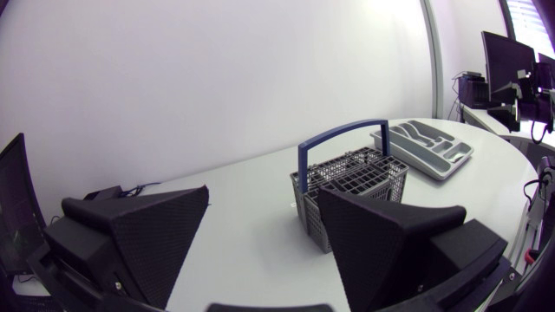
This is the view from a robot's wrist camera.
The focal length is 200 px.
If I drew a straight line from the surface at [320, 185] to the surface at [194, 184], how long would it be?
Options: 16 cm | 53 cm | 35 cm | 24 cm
53 cm
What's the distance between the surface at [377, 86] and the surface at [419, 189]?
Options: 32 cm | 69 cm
69 cm
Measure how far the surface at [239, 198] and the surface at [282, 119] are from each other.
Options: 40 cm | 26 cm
40 cm
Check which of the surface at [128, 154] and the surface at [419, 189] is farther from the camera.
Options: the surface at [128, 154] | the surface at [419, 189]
the surface at [128, 154]
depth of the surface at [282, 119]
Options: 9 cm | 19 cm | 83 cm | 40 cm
83 cm
